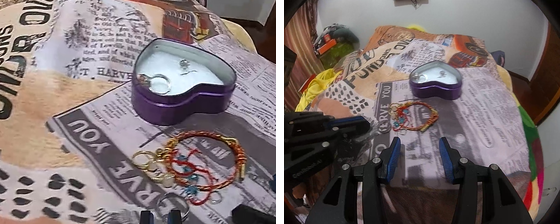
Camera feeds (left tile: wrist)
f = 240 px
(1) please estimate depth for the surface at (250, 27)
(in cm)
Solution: 199.7 cm, roughly.
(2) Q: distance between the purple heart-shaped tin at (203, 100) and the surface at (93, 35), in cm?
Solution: They're about 15.3 cm apart.
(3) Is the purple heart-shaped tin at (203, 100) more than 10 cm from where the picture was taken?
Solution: Yep.
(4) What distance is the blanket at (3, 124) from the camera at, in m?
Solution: Looks like 0.159 m.
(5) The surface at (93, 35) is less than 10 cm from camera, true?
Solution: Nope.
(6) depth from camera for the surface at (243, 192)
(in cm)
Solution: I'd estimate 15.5 cm.
